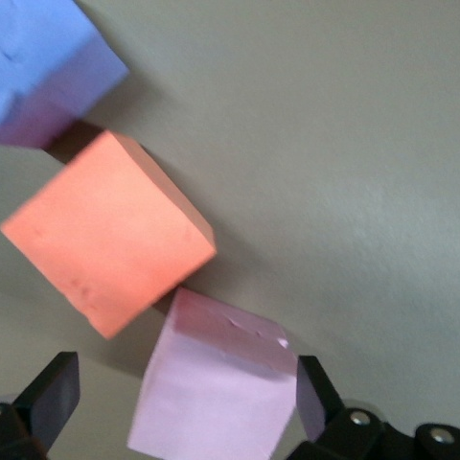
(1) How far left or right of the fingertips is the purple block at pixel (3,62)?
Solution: Left by 6.6 cm.
